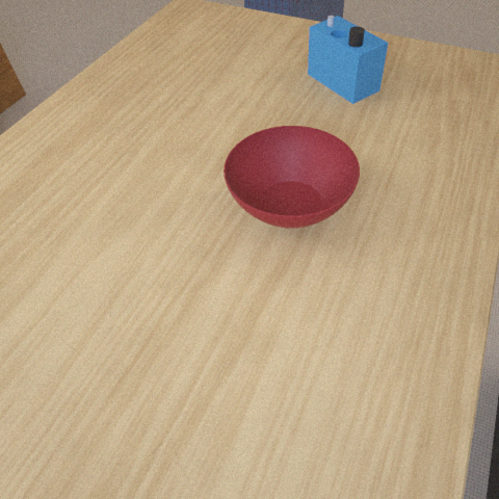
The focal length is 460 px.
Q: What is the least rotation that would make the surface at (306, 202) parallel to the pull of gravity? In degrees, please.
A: 90
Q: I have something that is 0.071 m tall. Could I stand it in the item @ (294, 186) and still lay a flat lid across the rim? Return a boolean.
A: false
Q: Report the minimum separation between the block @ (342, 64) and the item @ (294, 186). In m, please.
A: 0.135
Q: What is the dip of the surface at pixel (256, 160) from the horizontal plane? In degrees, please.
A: 56
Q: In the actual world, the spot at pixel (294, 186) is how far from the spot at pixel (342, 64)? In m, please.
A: 0.195
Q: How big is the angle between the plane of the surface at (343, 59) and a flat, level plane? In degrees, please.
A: 90
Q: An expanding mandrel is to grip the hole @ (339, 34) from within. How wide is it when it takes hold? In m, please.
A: 0.022
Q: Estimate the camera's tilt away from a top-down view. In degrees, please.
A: 39
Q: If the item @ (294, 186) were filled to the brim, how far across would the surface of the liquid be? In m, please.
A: 0.131
